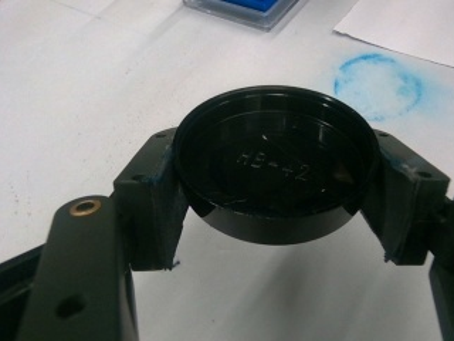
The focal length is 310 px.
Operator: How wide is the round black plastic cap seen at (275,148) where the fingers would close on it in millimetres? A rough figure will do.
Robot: 59 mm
